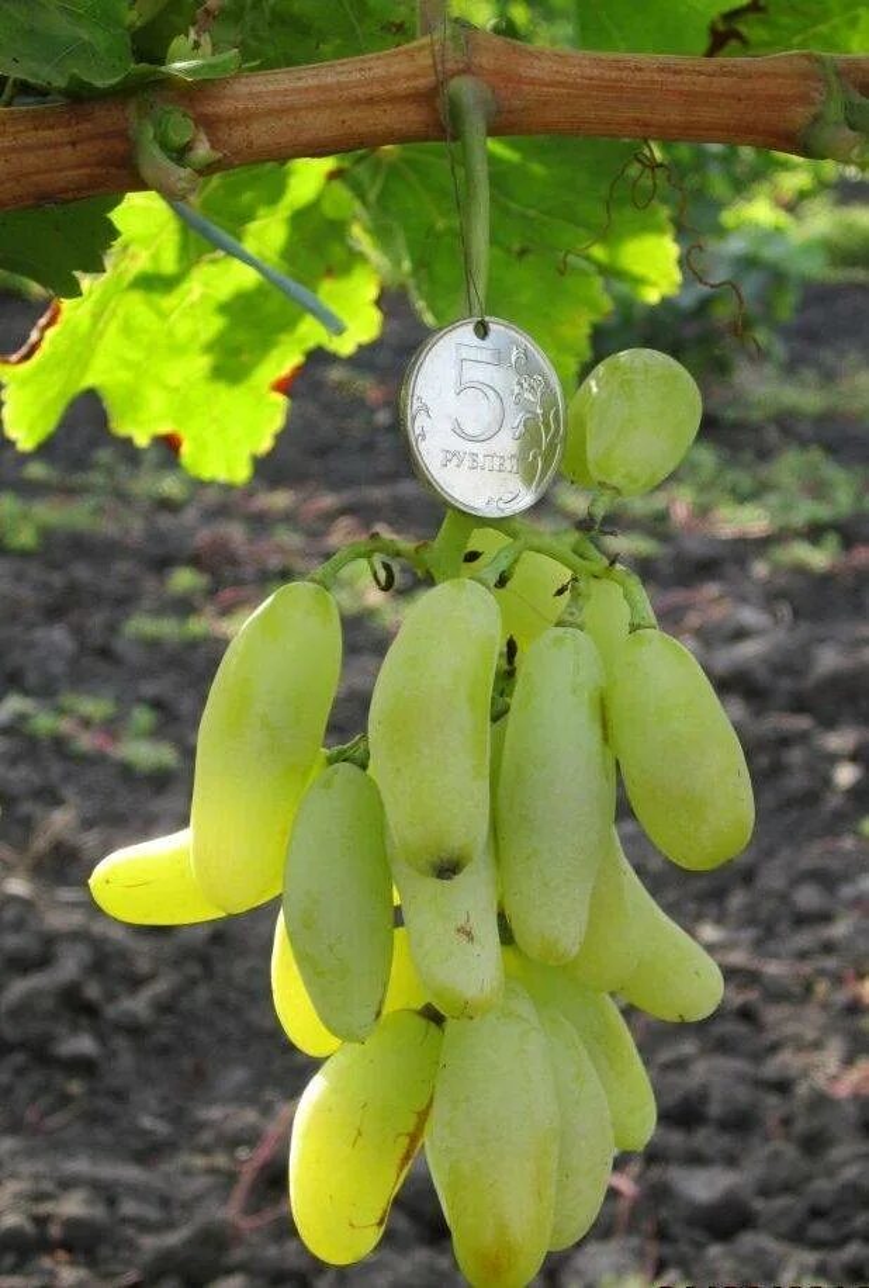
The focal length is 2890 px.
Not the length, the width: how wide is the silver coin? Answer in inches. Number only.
1
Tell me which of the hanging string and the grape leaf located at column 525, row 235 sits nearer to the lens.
hanging string
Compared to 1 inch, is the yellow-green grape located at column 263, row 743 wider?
nope
